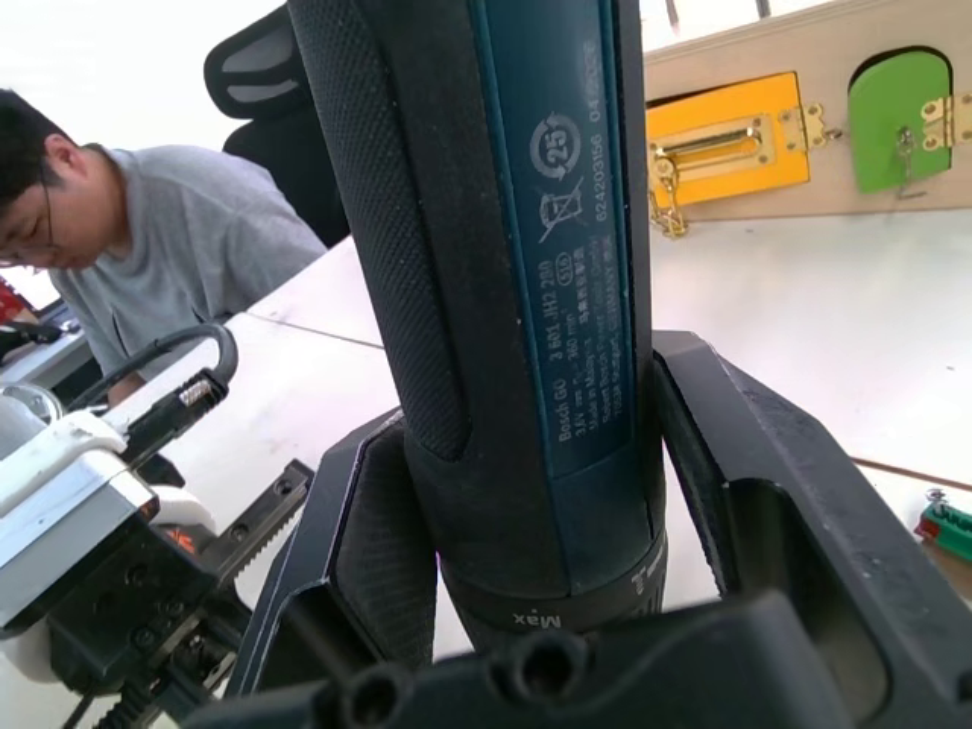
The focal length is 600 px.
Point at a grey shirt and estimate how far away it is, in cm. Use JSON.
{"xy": [217, 236], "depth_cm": 87.6}
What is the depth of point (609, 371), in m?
0.068
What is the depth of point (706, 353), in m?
0.075
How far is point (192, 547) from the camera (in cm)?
17.0
